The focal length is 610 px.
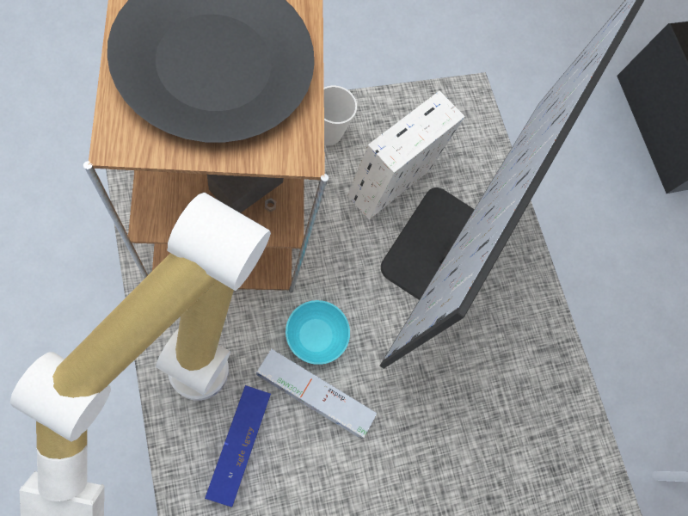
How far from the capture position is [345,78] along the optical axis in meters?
2.208

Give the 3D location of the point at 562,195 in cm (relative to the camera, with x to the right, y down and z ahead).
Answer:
(78.4, -22.4, 220.0)

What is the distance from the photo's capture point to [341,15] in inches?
90.27

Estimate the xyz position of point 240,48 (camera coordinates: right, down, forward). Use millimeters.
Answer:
(-116, -235, 685)

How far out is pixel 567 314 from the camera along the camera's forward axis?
45.89 inches

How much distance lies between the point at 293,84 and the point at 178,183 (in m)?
0.285

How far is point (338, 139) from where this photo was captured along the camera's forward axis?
118.5 centimetres

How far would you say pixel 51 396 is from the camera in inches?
27.04

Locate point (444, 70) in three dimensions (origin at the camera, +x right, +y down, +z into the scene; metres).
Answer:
(0.375, -0.700, 2.288)

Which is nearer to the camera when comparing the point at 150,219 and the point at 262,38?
the point at 262,38

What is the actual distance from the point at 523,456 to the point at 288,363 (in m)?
0.443

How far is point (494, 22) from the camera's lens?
7.863 feet

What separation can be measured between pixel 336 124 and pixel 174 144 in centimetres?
50.3

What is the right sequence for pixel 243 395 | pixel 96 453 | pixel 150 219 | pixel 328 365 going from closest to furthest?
pixel 150 219
pixel 243 395
pixel 328 365
pixel 96 453

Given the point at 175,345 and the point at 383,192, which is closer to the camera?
the point at 175,345

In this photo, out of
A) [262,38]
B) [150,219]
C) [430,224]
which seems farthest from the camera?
[430,224]

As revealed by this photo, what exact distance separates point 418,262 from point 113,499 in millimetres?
1139

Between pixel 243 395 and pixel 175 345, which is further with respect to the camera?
pixel 243 395

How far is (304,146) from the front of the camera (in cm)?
66.4

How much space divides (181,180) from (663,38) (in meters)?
1.974

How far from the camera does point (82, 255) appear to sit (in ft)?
6.110

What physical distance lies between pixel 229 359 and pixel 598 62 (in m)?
0.715

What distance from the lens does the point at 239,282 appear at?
64.3 centimetres
